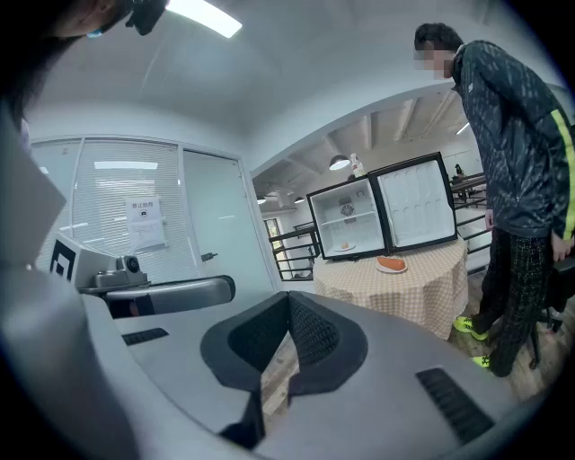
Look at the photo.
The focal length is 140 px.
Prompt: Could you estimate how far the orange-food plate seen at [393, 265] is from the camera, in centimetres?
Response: 52.5 centimetres

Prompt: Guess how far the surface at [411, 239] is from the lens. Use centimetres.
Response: 57.6 centimetres

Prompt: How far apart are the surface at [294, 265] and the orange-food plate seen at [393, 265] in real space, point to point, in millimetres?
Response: 2246 millimetres

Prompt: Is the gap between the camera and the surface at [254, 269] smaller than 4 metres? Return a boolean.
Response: true

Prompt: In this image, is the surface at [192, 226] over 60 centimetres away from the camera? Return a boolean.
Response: true

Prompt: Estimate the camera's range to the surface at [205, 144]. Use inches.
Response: 60.9 inches

